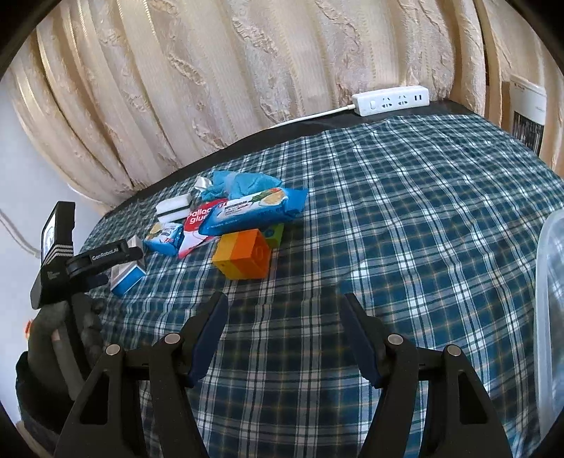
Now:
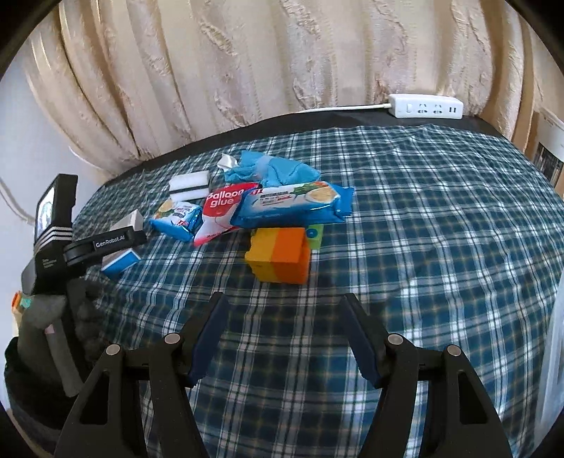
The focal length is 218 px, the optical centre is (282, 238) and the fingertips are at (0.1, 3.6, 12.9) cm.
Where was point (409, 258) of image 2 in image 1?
[361, 243]
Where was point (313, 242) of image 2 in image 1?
[271, 241]
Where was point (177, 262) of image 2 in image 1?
[167, 274]
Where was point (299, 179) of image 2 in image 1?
[260, 189]
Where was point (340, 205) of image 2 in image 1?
[288, 204]
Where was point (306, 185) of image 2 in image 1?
[263, 192]
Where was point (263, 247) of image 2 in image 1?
[225, 249]
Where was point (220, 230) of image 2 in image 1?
[197, 242]
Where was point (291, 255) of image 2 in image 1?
[246, 252]
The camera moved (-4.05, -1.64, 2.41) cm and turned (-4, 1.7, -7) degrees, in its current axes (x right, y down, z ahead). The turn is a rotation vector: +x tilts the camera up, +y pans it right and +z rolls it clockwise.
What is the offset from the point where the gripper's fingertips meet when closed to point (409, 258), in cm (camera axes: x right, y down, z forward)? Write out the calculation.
Same point in image 1: (361, 243)
Lens distortion: too large to triangulate
Depth by eye ≈ 15.1 cm
Right of the camera ≈ 10.1 cm
Down from the camera ≈ 1.6 cm
From the fingertips = (right, down, depth) - fingertips = (10.1, 1.6, 15.1) - (0.1, 3.6, 12.9) = (10.0, -2.0, 2.2) cm
Between the fingers? no
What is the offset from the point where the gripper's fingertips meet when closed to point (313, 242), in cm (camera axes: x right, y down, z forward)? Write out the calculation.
Same point in image 1: (271, 241)
Lens distortion: small
Corrected for the turn = (271, 241) rotated by (4, -1.7, 7) degrees = (265, 224)
Parallax in x = 265 - 313 = -48 px
Pixels from centre = 265 - 282 = -17 px
Depth = (focal length * move right - pixels from centre * move ahead) / parallax = (218 * (-4.05) - (-17) * 2.41) / (-48) = (-882.9 - (-40.97)) / (-48) = -841.93 / (-48) = 17.5 cm
Right of the camera = (x - centre x) * depth / focal length = (313 - 282) * 17.5 / 218 = 2.5 cm
Down from the camera = (y - centre y) * depth / focal length = (242 - 238) * 17.5 / 218 = 0.3 cm
From the fingertips = (right, down, depth) - fingertips = (2.5, 0.3, 17.5) - (0.1, 3.6, 12.9) = (2.4, -3.3, 4.6) cm
Between the fingers? no
